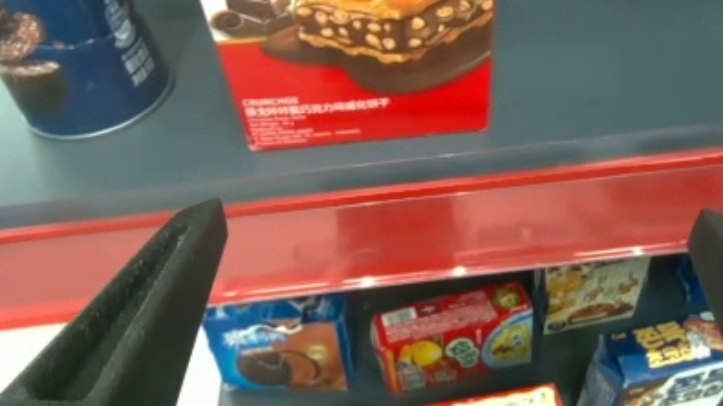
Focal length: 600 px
> Along the camera's viewing axis, how much farther is the point at (231, 123) than the point at (712, 255)? Give it in mm. Roughly is fine. Reply in plain English.
About 149 mm.
> Which of the point at (147, 346) and the point at (654, 311) is the camera farther from? Reply in plain English.
The point at (654, 311) is more distant.
> Find the distance between the point at (716, 86) and the camera. Give it in mm. Roughly is fine. Reply in plain English.
The point at (716, 86) sits about 234 mm away.
> I need to know which of the point at (99, 83) and the point at (517, 346) is farther from the camera. Reply in plain English.
Looks like the point at (517, 346).
> How far are the point at (147, 346) and the point at (712, 255) from each other? Give it in mm. Roughly is fine. Reply in plain English.
Roughly 103 mm in a straight line.
